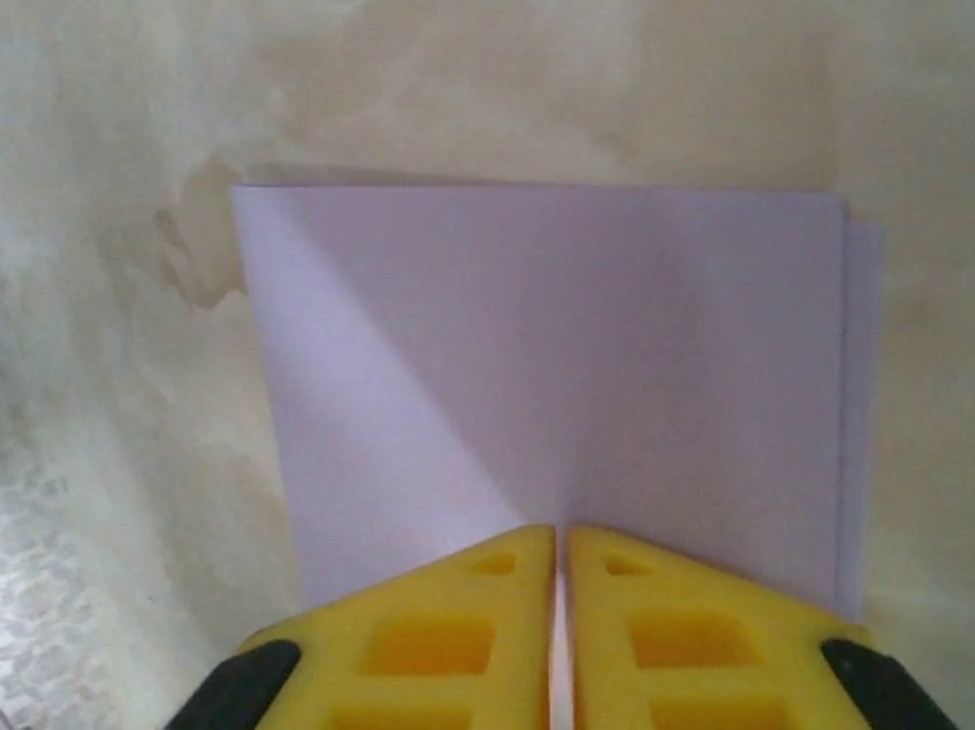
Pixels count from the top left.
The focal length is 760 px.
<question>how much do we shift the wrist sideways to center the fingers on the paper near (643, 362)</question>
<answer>The side-to-side move that centers the gripper on the paper near (643, 362) is 0.8 cm to the right.</answer>
